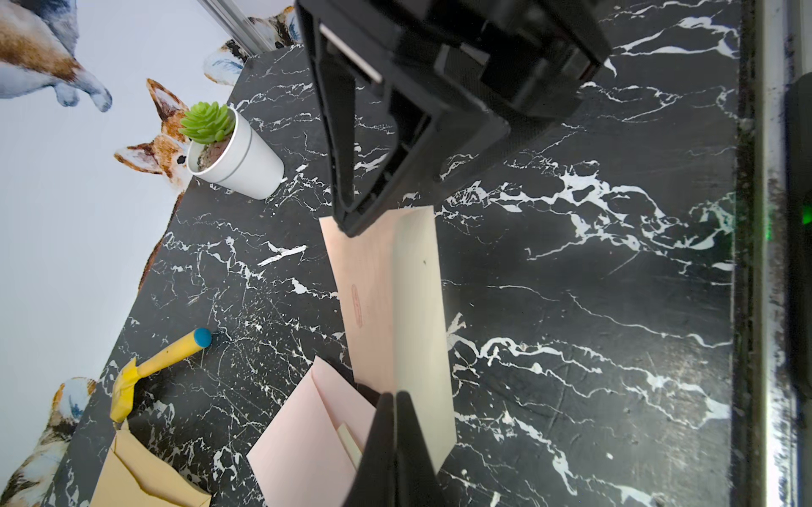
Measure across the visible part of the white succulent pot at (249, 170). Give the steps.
Physical size ≈ 7.9 cm
Edge pixels: (214, 183), (263, 139)
Size in pixels = √((263 - 214)² + (183 - 139)²) = 66 px
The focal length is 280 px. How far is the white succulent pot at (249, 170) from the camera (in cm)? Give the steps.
Distance from the camera = focal length × physical size / size in pixels = 280 × 7.9 / 66 = 33.5 cm
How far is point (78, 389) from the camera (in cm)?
45.1
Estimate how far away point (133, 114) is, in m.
0.47
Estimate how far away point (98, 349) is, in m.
0.47
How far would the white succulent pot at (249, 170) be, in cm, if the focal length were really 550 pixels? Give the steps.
Distance from the camera = focal length × physical size / size in pixels = 550 × 7.9 / 66 = 65.8 cm
